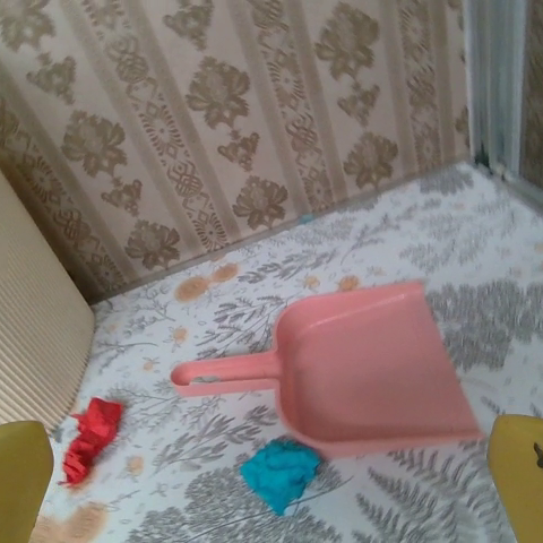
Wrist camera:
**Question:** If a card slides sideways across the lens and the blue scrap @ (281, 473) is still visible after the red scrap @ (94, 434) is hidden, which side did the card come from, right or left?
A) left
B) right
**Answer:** A) left

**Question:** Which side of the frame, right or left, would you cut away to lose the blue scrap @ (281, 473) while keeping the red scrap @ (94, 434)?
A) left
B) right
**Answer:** B) right

